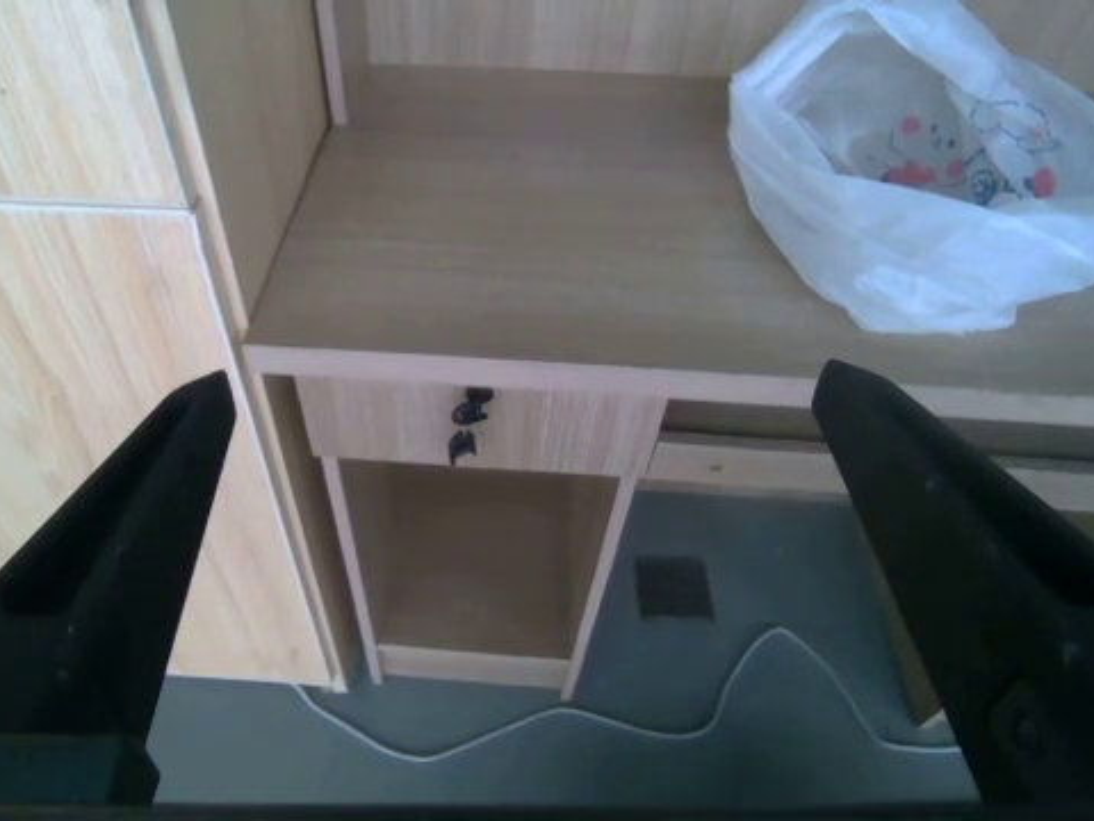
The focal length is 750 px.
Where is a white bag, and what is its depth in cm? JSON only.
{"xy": [965, 167], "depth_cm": 60.5}
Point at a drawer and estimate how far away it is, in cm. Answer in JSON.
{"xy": [23, 122], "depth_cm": 40.3}
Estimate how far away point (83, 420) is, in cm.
58.2
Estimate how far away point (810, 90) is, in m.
0.633
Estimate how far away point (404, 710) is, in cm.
98.6
